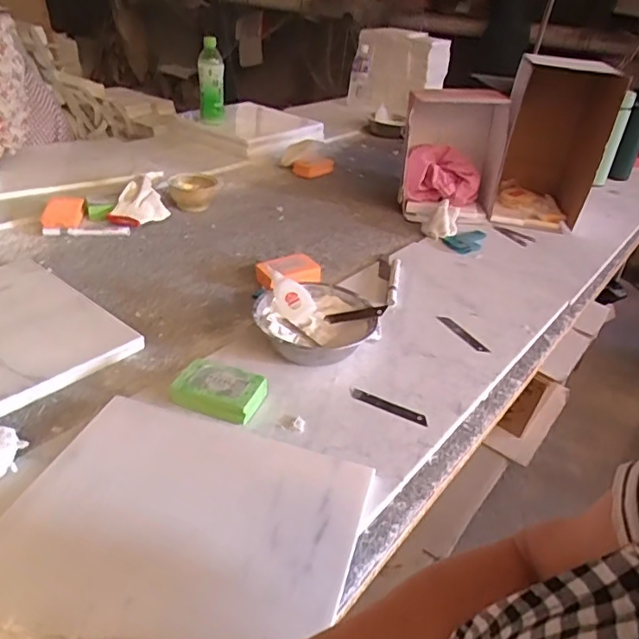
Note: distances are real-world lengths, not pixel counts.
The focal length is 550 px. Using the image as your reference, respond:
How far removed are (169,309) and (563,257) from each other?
0.737 meters

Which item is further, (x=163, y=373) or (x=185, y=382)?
(x=163, y=373)

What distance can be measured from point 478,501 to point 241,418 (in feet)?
3.239

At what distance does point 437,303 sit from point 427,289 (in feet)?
0.144

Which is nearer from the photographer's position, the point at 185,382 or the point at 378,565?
the point at 378,565

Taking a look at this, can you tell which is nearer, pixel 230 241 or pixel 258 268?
pixel 258 268

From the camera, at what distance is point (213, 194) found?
1135 mm

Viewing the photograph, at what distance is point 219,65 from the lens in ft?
4.692

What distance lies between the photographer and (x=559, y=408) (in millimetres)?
1660

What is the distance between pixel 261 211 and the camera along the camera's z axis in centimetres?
119.1

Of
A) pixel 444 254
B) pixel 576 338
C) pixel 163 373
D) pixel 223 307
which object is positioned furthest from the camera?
pixel 576 338

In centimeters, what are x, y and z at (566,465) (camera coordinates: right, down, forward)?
(75.3, 44.3, 168.6)

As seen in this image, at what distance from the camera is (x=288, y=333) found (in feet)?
2.322

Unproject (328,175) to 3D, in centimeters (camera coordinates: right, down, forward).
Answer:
(2.3, -36.2, 139.6)

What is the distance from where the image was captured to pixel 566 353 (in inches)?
56.68

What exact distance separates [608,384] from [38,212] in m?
1.763

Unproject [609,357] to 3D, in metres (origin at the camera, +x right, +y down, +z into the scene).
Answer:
(1.024, 0.133, 1.958)

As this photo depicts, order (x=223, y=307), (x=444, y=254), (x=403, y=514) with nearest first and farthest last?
(x=403, y=514) → (x=223, y=307) → (x=444, y=254)

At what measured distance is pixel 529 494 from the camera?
1.551 m

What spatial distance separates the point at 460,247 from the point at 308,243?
0.964 ft

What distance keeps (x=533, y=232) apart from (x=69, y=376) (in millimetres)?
943

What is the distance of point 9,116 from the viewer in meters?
1.141

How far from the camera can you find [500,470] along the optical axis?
4.856ft
